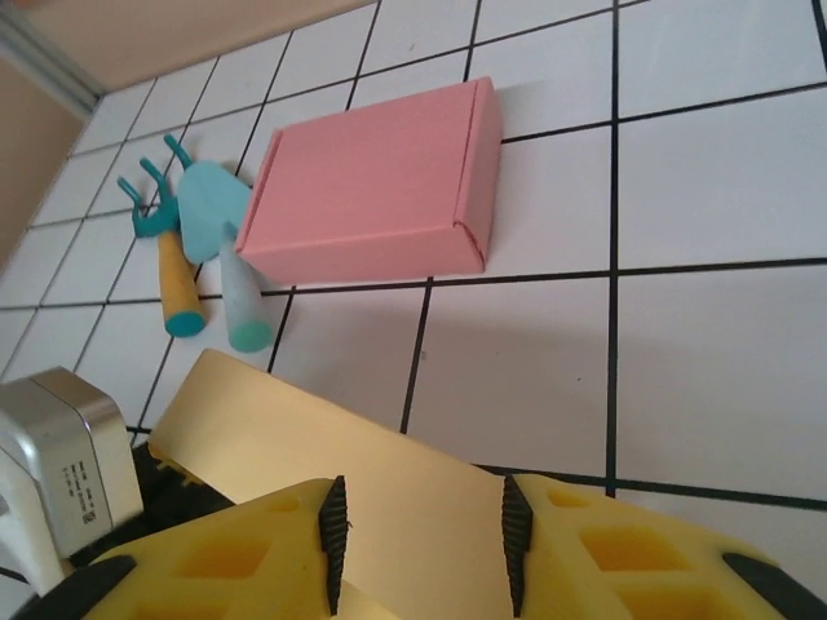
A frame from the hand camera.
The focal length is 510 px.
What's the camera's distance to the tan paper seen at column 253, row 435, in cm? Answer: 16.0 cm
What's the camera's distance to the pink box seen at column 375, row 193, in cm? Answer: 28.6 cm
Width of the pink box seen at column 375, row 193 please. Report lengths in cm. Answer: 11.0 cm
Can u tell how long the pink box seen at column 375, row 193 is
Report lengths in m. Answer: 0.158 m
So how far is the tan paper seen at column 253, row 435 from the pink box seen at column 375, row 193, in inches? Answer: 6.6 in
